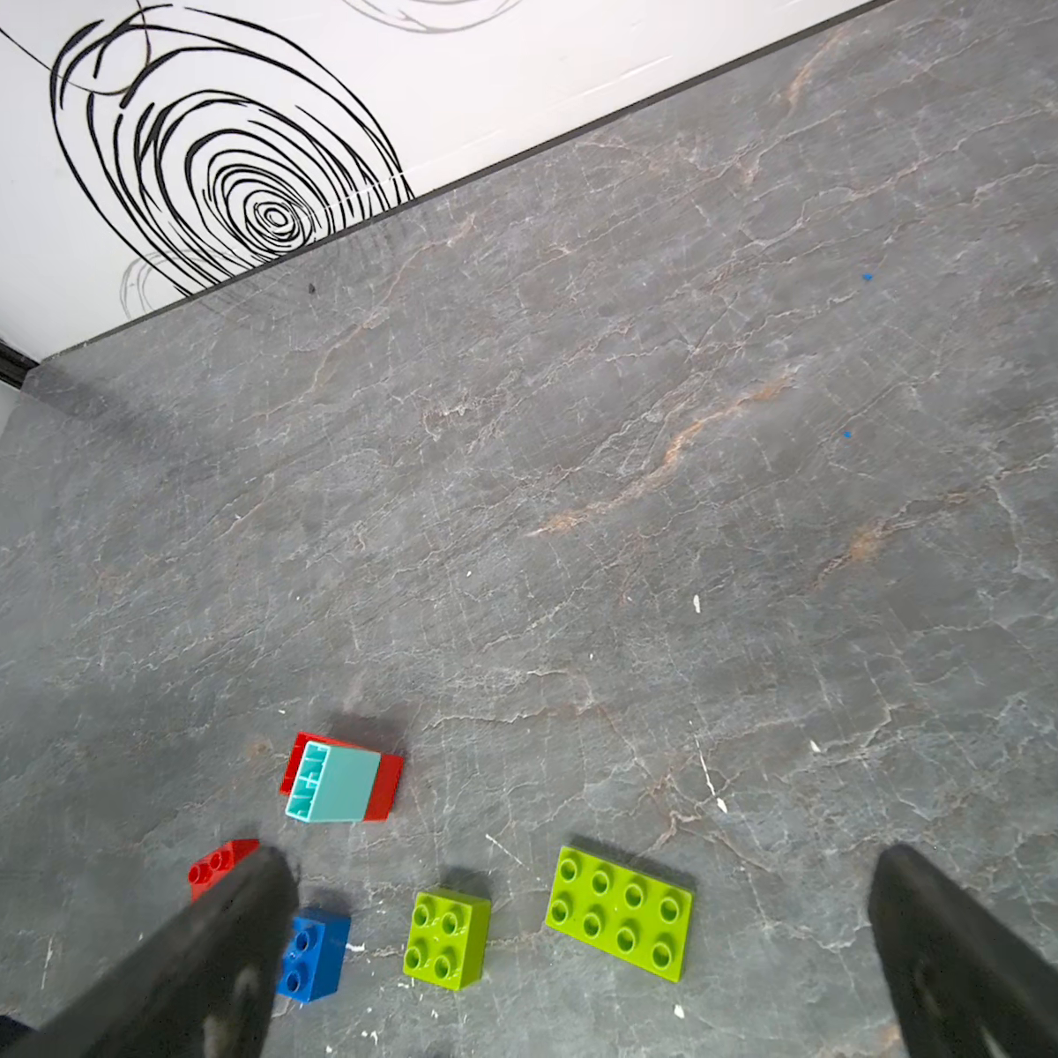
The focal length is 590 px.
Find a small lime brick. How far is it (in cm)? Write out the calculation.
Pixel: (452, 916)
Opposite edges: (410, 933), (484, 946)
Size in pixels = √((484 - 410)² + (946 - 933)²) = 75 px
True size ≈ 3.6 cm
Depth = focal length × true size / size in pixels = 590 × 3.6 / 75 = 28.3 cm
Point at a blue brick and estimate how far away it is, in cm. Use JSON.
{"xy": [311, 967], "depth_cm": 29.4}
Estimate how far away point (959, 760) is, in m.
0.24
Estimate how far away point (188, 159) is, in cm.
54.8
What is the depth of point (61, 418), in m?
0.63
